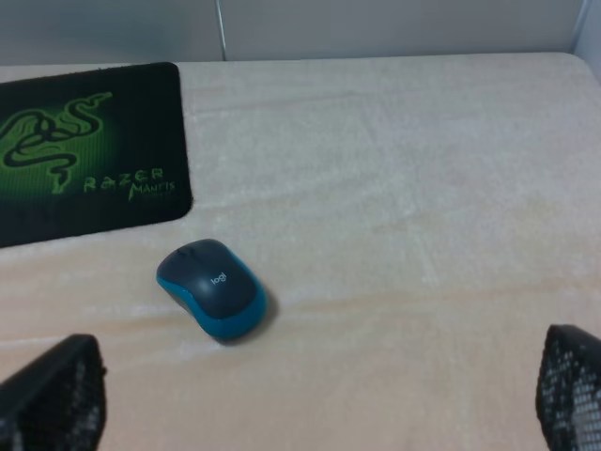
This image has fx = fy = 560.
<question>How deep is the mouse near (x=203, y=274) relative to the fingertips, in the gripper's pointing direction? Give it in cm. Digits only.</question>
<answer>26.1</answer>
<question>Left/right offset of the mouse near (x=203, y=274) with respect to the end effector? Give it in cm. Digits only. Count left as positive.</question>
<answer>+7.1</answer>
